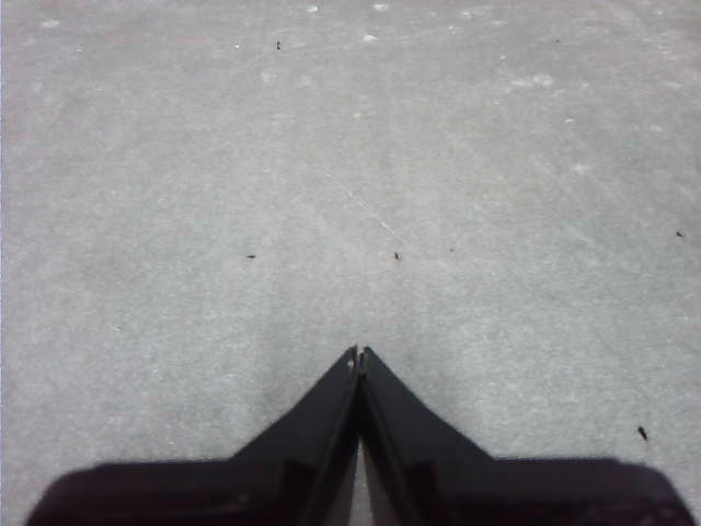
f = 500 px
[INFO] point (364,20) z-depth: 17.7 in
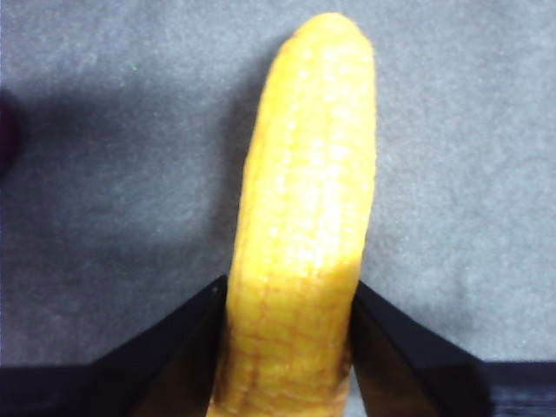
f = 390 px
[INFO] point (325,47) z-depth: 4.3 in
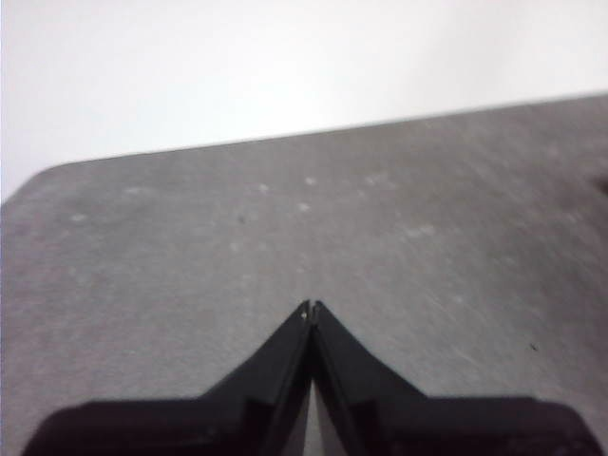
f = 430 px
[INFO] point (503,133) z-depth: 25.9 in
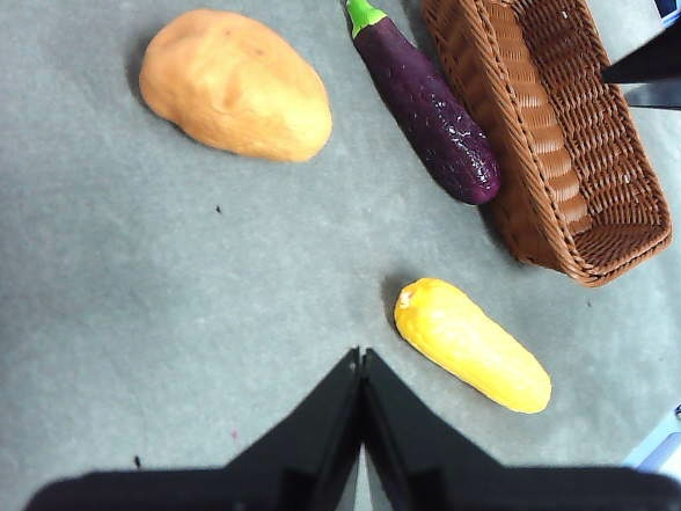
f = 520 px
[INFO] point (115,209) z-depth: 9.6 in
